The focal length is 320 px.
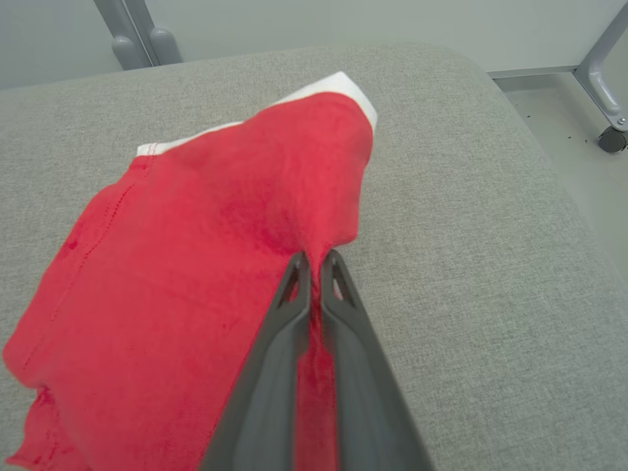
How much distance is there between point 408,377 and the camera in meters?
0.164

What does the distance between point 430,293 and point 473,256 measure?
1.52 inches

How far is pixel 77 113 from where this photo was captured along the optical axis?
0.245 m

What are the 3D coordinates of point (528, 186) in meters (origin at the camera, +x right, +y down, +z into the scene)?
(0.149, -0.034, 0.226)

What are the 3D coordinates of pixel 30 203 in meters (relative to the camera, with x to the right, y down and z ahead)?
(-0.189, -0.022, 0.204)

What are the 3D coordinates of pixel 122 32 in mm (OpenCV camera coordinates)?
(-304, -323, 489)

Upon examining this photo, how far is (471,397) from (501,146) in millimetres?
181

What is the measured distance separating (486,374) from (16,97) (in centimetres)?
39.8

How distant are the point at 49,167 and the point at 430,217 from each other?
265 millimetres

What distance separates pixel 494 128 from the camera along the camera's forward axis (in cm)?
25.2

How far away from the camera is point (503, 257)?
19.7cm

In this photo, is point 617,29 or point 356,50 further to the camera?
point 617,29

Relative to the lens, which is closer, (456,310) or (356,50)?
(456,310)

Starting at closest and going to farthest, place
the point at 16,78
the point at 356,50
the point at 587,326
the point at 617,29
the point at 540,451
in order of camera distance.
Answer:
the point at 540,451, the point at 587,326, the point at 356,50, the point at 16,78, the point at 617,29

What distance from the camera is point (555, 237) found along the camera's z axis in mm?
204

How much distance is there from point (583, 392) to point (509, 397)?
3.8cm

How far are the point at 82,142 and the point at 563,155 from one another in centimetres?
87.4

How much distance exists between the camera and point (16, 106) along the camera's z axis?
0.817 feet

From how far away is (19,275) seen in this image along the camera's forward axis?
181mm

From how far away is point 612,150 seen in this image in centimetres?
70.7

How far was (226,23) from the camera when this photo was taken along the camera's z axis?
51.6 cm

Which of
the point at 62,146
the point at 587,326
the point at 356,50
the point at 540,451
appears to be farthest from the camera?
the point at 356,50

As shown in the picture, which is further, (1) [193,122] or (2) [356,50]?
(2) [356,50]
